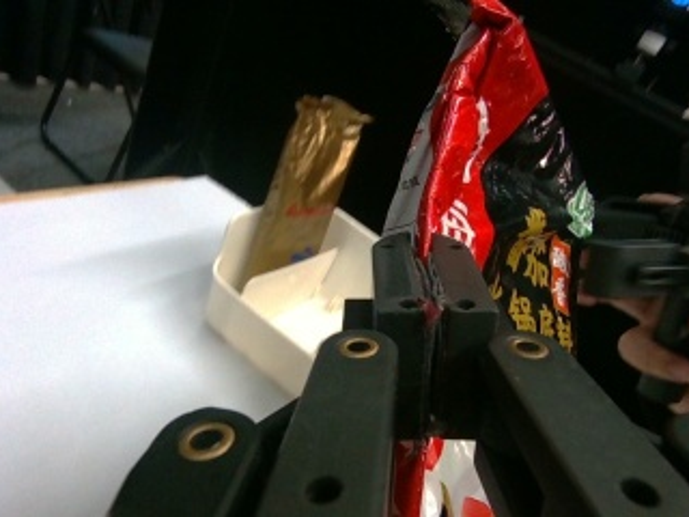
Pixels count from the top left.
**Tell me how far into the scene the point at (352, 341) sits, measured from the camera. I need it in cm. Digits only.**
7.5

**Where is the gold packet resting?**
In the off-white container

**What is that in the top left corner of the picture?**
It's part of a dark chair with thin metal legs.

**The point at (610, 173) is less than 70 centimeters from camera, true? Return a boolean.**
false

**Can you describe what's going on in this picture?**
A black gripper is pinching a shiny red and black package with Chinese characters printed on it. Behind it, a white table holds an off-white container with a gold packet standing in it. The background is mostly dark, with a chair at the upper left and part of someone's hand at the right edge.

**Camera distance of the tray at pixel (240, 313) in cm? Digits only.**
34.8

